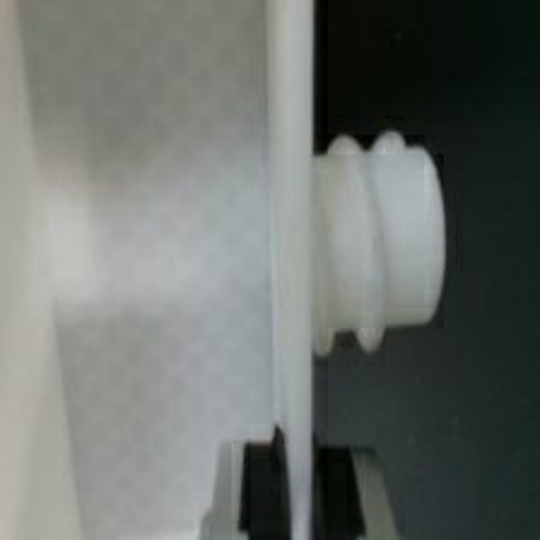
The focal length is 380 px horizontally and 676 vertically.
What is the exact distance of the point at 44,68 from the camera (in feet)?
0.321

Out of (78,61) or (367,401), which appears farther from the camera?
(367,401)

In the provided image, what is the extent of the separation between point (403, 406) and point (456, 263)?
0.030m

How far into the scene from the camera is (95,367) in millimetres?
113

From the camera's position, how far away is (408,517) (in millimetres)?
130

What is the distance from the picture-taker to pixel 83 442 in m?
0.116

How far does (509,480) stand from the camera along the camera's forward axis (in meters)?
0.131

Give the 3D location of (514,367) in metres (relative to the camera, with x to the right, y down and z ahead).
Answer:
(0.078, 0.019, 0.123)

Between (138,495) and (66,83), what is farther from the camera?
(138,495)

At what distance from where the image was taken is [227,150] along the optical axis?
106 millimetres

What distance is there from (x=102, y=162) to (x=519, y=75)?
0.381ft

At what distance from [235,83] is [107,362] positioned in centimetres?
6.0

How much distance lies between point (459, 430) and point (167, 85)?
0.109 m

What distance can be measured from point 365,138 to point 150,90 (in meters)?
0.059

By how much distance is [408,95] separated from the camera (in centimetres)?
10.5

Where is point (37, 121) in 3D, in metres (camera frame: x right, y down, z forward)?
(-0.062, -0.021, 0.100)

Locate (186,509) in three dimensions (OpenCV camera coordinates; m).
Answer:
(-0.028, 0.044, 0.123)

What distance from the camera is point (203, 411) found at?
0.119 metres

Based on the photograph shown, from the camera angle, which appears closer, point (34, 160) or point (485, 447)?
point (34, 160)

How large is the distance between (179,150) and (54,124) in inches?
1.27

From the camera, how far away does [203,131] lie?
10.5 centimetres
